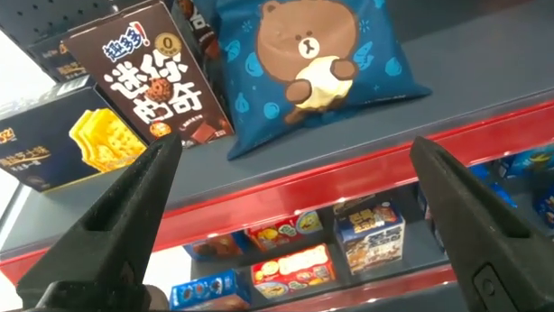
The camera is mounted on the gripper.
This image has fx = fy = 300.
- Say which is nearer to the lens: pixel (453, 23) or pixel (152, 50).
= pixel (152, 50)
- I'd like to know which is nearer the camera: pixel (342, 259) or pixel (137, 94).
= pixel (137, 94)
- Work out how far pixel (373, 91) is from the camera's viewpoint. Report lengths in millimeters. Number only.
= 258
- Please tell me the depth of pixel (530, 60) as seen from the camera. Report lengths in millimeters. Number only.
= 280
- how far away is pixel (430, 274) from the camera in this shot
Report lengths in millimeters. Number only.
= 560
